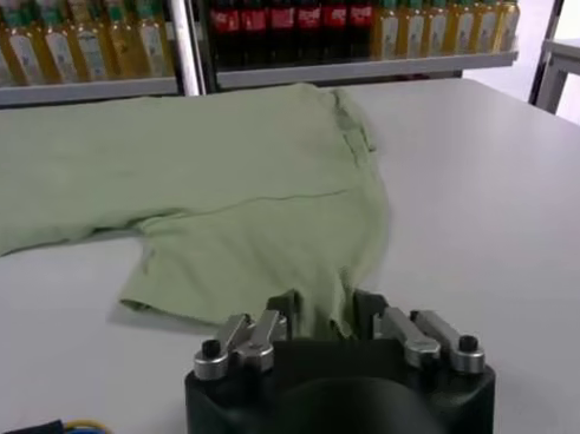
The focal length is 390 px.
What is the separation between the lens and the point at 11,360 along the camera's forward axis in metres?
0.200

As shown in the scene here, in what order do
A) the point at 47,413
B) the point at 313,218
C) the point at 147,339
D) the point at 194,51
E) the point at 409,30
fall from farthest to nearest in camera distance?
1. the point at 409,30
2. the point at 194,51
3. the point at 313,218
4. the point at 147,339
5. the point at 47,413

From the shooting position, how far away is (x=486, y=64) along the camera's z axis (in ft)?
3.670

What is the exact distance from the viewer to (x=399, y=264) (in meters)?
0.244

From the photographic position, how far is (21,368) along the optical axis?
7.71 inches

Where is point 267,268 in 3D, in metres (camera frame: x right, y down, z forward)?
(-0.014, 0.033, 0.253)

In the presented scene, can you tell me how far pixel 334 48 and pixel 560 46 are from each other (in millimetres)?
575

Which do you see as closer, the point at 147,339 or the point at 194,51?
the point at 147,339

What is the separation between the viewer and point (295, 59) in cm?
106.5

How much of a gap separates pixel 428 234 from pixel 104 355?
211 mm

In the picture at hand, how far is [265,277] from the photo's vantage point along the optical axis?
0.813ft

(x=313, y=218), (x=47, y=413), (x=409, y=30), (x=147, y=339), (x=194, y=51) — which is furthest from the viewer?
(x=409, y=30)

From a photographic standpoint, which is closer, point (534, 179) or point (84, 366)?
point (84, 366)

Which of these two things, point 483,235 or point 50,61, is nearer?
point 483,235

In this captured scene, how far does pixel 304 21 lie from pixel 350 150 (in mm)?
775

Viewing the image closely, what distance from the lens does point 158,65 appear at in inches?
39.95

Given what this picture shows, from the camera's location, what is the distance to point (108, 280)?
254 millimetres

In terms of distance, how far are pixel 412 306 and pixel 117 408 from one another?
156 mm

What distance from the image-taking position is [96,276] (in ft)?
0.842

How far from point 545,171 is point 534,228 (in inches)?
3.98

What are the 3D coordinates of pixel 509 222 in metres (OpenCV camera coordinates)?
(0.164, 0.004, 0.276)

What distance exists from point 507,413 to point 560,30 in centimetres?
224.4

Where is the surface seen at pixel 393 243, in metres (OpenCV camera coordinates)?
(0.072, 0.018, 0.261)
